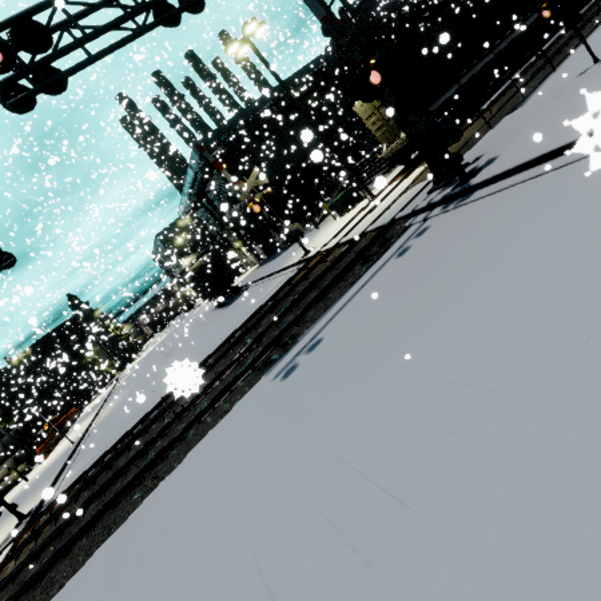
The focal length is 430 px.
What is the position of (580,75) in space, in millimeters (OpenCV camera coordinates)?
(7717, -6201, 10927)

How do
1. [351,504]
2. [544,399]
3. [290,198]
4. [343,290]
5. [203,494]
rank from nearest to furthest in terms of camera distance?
[544,399]
[351,504]
[203,494]
[343,290]
[290,198]

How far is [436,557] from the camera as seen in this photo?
129 inches

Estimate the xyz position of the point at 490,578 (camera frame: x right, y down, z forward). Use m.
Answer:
(1.27, 1.84, 2.85)

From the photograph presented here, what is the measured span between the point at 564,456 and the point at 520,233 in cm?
445

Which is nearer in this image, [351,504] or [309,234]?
[351,504]

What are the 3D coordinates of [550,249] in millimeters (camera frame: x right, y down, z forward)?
(3405, -703, 5528)

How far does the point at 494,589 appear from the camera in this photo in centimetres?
278

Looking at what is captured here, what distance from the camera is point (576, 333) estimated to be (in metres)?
3.96

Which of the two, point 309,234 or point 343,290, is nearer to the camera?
point 343,290

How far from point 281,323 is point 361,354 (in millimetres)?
6499

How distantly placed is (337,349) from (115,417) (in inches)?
904

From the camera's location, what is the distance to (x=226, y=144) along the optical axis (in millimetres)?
32594

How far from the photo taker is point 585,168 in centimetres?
671

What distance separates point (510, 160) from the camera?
9.19 metres

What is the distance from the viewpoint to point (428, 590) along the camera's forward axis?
312cm

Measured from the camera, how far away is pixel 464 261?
735cm

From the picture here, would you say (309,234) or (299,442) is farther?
(309,234)

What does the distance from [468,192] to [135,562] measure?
1013 centimetres

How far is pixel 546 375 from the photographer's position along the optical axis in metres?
3.83

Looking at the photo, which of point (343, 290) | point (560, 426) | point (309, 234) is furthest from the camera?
point (309, 234)

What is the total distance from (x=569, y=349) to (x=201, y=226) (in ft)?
155

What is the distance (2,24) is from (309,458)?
996cm
